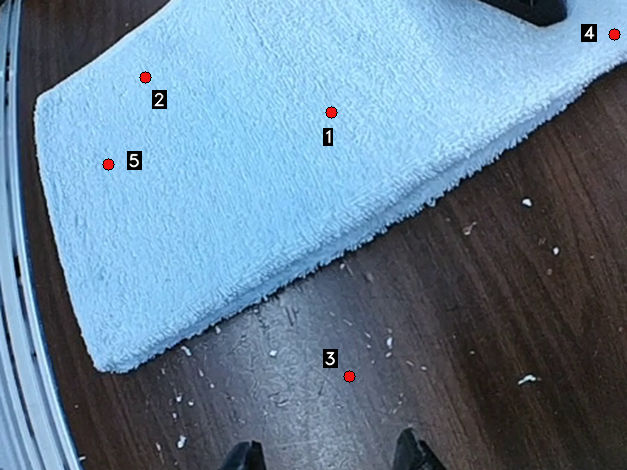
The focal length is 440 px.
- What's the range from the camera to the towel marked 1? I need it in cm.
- 17.8 cm
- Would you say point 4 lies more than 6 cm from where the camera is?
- Yes
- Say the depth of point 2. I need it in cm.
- 22.0 cm
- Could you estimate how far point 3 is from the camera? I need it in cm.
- 17.0 cm
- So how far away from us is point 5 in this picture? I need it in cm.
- 21.9 cm
